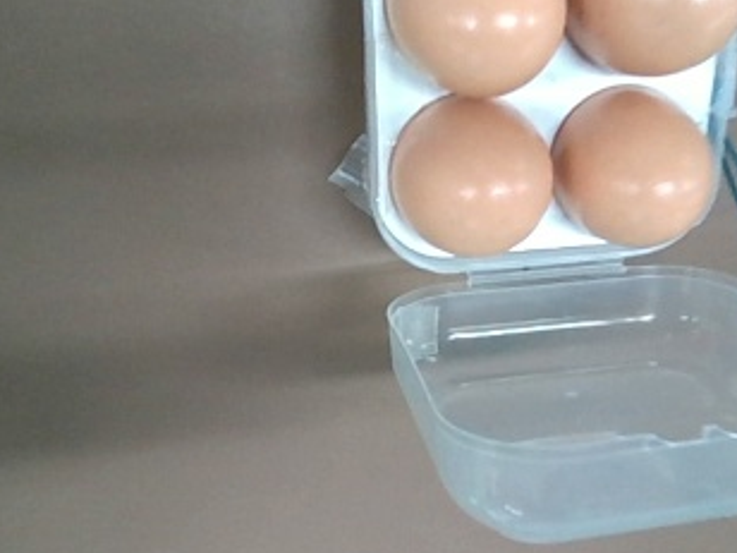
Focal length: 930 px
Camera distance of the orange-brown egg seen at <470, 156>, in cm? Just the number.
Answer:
23.6
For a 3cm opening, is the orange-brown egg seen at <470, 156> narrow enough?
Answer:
no
